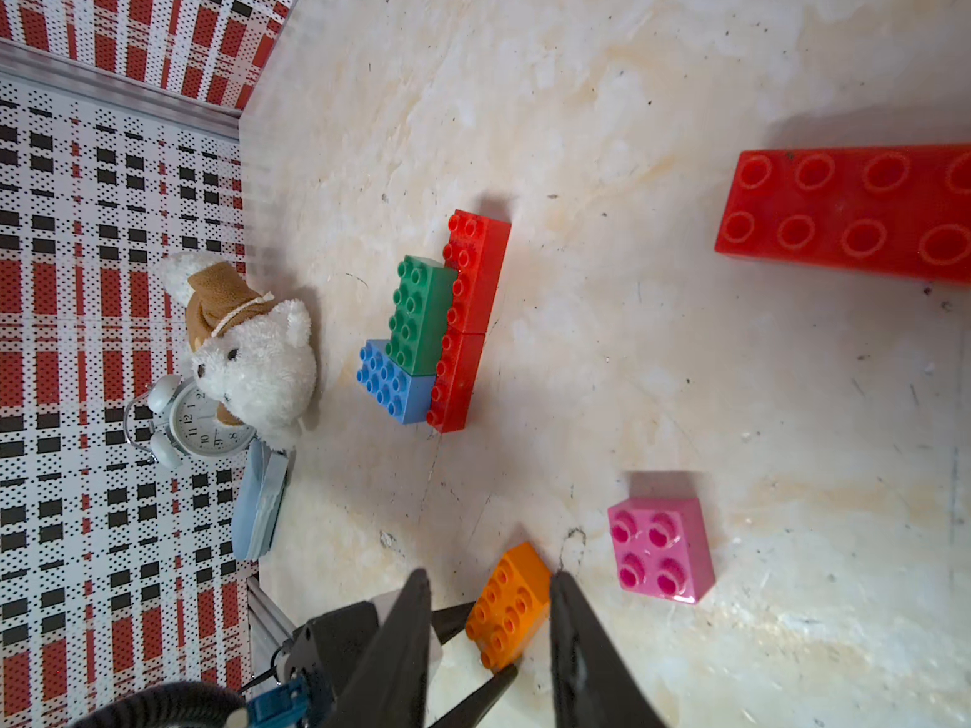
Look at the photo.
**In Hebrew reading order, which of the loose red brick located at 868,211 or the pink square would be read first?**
the loose red brick

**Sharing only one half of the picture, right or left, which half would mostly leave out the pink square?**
left

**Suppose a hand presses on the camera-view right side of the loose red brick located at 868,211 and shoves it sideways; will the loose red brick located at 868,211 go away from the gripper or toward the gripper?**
toward the gripper

